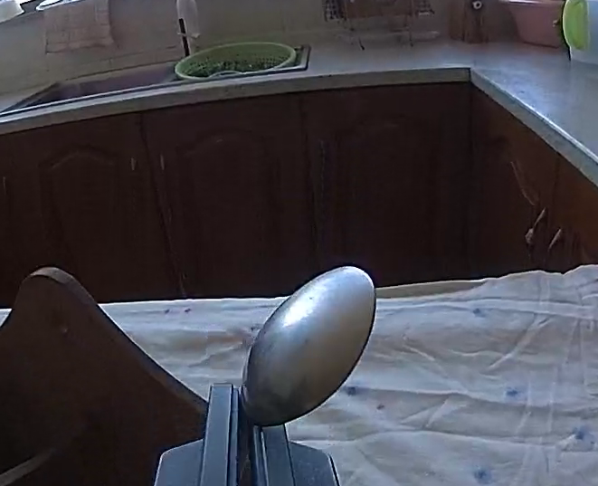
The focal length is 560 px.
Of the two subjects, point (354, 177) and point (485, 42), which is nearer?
point (354, 177)

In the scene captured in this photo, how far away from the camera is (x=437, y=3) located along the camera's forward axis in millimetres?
1395

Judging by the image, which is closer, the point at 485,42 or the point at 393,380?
the point at 393,380

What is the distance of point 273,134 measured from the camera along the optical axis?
117.6cm

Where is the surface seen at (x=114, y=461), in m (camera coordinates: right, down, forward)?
(-0.058, 0.070, 0.162)

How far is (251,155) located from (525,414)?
0.961 m

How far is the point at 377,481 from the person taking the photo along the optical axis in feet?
0.947

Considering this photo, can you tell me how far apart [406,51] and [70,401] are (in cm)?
130.6

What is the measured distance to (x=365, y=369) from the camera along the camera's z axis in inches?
14.75

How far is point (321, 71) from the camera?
1157 millimetres

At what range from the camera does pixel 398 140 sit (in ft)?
3.823

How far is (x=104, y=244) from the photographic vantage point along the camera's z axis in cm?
131.4

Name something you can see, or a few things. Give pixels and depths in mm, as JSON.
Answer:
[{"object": "floral cloth", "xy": [497, 450], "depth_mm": 299}, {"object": "wooden holder", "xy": [53, 414], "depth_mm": 174}, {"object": "spoon", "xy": [311, 346], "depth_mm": 106}]

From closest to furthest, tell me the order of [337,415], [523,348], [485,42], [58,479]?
[58,479] → [337,415] → [523,348] → [485,42]

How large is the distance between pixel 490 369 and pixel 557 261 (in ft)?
1.382

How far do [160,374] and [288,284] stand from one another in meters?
1.197

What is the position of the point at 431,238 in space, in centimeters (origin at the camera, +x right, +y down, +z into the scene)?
(30.4, -1.1, 125.9)

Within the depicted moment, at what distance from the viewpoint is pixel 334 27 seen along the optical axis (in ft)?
5.008
